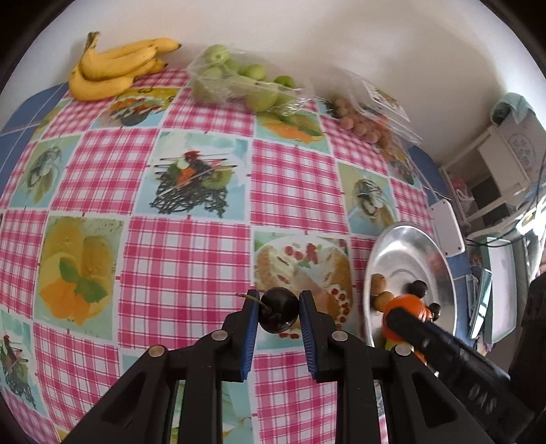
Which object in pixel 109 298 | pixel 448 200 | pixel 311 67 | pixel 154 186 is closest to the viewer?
pixel 109 298

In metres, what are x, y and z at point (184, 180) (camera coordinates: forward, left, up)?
(0.204, 0.100, 0.064)

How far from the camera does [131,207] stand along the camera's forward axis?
6.87 inches

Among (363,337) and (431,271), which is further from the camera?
(431,271)

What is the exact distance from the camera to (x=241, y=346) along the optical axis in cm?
7.6

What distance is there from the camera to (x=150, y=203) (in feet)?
0.600

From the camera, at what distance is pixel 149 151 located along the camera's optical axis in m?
0.199

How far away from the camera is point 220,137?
238 millimetres

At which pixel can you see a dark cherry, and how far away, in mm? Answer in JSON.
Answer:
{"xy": [278, 314], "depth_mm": 118}

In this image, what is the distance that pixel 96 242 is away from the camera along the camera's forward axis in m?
0.149

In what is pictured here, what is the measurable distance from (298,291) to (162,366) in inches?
6.33

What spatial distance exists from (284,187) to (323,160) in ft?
0.290

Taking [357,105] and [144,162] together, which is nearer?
[144,162]

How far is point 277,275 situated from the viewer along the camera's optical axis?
0.204m

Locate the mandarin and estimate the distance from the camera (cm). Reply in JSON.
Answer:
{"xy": [405, 307], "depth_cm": 13.1}

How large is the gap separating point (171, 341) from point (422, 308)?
0.208 meters

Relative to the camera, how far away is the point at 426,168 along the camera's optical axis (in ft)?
1.474

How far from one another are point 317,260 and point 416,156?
1.559 ft

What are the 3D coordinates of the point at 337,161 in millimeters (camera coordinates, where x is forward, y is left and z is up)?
(294, -93, 120)

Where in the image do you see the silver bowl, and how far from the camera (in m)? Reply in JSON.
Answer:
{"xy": [444, 269], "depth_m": 0.273}
